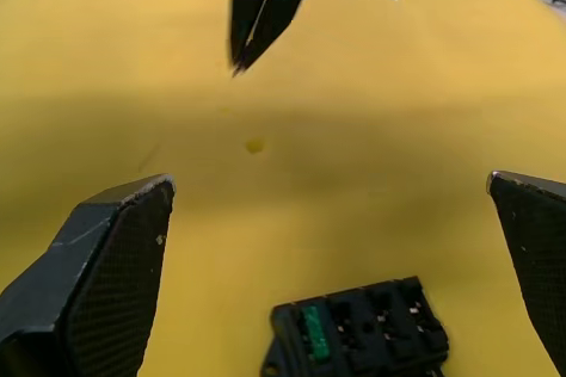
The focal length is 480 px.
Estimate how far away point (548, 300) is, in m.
0.082
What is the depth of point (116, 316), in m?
0.069
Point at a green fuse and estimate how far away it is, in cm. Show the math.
Pixel: (321, 353)
Opposite edges: (309, 307), (323, 360)
Span in the image = √((323 − 309)² + (360 − 307)²) = 55 px
Actual span ≈ 2.0 cm
Distance = focal length × actual span / span in the image = 480 × 2.0 / 55 = 17.5 cm
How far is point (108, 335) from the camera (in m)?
0.067
